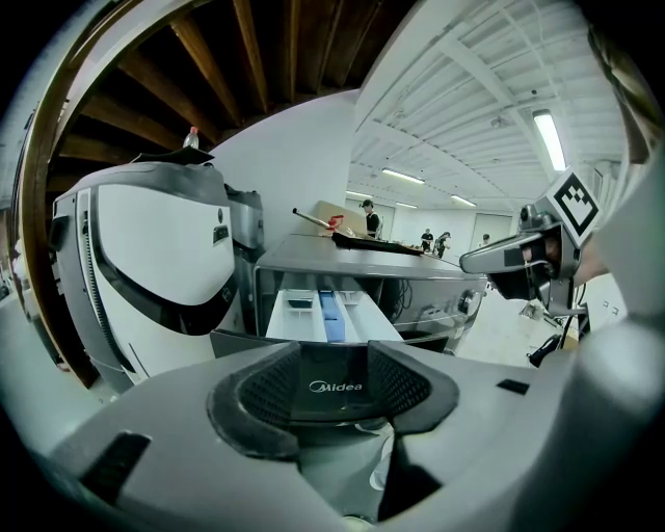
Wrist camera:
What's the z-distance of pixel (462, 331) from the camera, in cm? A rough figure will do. Approximately 35 centimeters.
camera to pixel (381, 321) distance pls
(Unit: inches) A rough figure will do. Approximately 8 inches.
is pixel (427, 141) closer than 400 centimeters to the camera Yes.
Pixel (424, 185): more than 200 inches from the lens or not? No.
